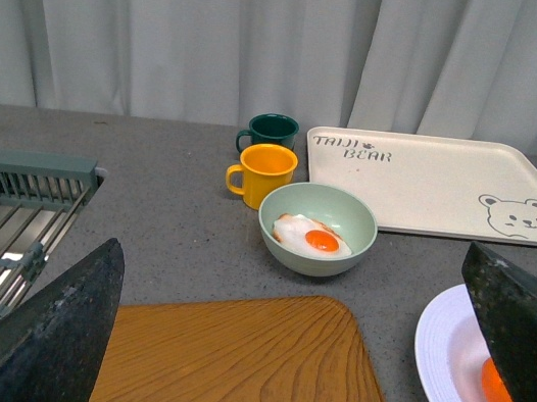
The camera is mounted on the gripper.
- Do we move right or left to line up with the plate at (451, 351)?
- Right.
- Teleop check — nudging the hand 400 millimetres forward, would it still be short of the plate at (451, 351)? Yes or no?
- No.
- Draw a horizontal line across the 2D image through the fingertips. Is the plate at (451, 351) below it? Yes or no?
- Yes.
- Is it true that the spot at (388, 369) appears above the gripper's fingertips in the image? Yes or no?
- No.
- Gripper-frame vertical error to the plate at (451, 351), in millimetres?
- Down by 254 millimetres.
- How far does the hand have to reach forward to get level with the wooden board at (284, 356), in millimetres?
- About 159 millimetres.
